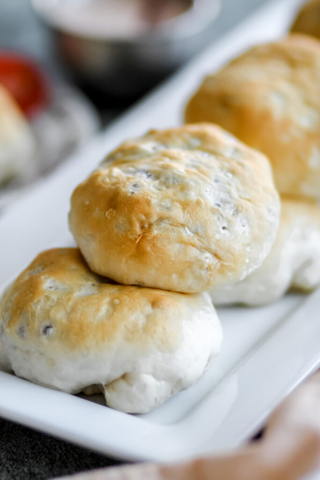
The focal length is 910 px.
What's the depth to the golden brown biscuit at [177, 211]? In millimeters, please. Roughly is fine. Return JSON.
Answer:
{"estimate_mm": 332}
If I'm looking through this camera, how far away is the spot at pixel [127, 366]? In millimeters, please. Roughly is fine. Return JSON.
Answer:
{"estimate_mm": 312}
Tell me the distance from the camera to the spot at pixel [209, 191]. In millimeters, please. Roughly is fine. Return JSON.
Answer:
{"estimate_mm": 339}
please estimate depth for the spot at pixel [314, 321]
In millimeters, please. Roughly is fine. Return JSON.
Answer:
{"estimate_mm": 355}
From where this photo was taken, how far away is the spot at pixel [273, 363]? In millimeters, please. Roughly is fine. Return JSON.
Answer:
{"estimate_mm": 334}
distance from the golden brown biscuit at [177, 211] to the spot at pixel [127, 366]? In millimeters, please. Roughly is fine. Return JSON.
Answer:
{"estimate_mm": 61}
